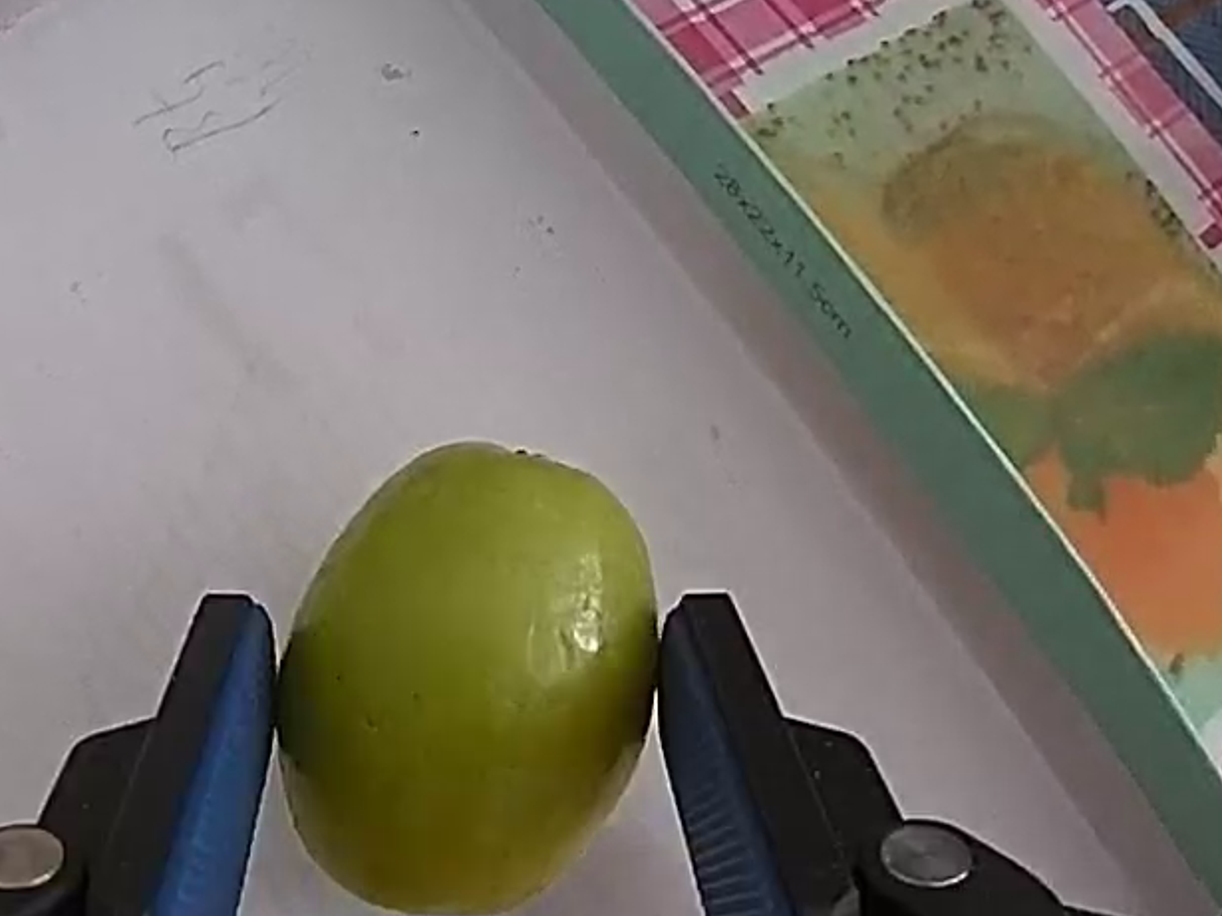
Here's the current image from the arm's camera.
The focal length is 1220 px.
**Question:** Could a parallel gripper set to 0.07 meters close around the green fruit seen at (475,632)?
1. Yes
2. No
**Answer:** 1. Yes

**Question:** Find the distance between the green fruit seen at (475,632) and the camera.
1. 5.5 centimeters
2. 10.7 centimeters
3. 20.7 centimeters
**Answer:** 2. 10.7 centimeters

